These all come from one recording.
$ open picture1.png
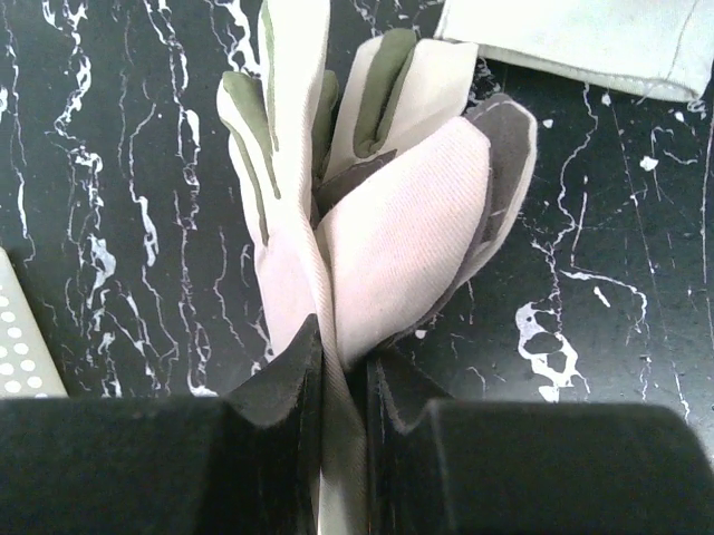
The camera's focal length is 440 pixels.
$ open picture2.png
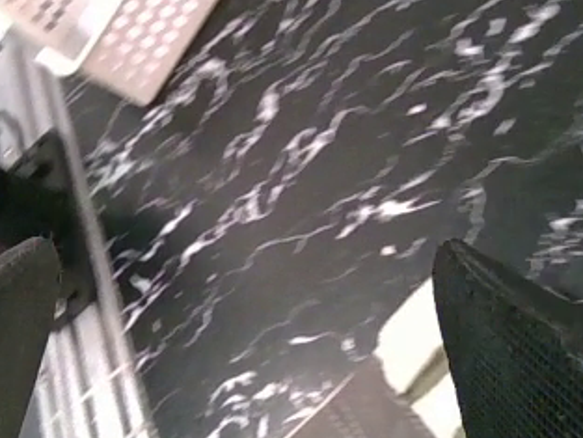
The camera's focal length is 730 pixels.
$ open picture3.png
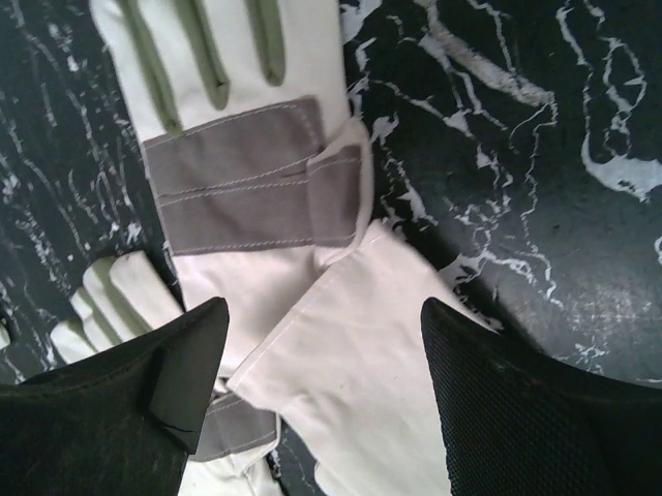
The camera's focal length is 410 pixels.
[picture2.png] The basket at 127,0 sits 55.0 cm from the camera.
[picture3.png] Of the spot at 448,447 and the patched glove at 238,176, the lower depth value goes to the spot at 448,447.
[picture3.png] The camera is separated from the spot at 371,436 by 23.0 cm.
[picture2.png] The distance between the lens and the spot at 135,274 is 54.7 cm.
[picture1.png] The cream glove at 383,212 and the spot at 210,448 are 7.4 cm apart.
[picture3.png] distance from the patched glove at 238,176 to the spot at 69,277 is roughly 20.4 cm
